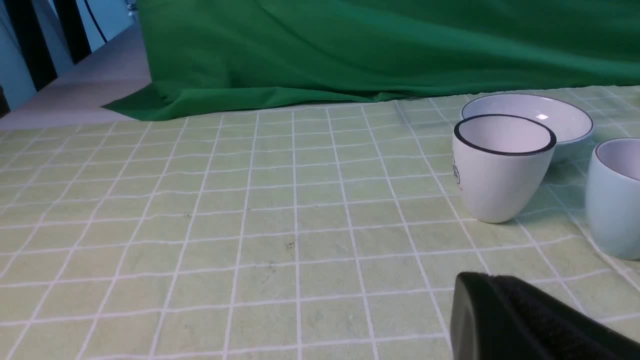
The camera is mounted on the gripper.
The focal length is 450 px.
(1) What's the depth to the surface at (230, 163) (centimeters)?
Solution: Approx. 50.1 cm.
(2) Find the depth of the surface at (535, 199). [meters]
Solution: Approx. 0.413 m.
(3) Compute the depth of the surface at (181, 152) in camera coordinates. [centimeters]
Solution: Approx. 53.0 cm.
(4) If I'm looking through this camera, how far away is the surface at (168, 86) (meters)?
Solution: Approx. 0.628 m.
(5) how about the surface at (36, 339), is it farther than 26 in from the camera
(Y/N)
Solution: N.
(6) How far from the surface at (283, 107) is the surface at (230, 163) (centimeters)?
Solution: Approx. 16.1 cm.
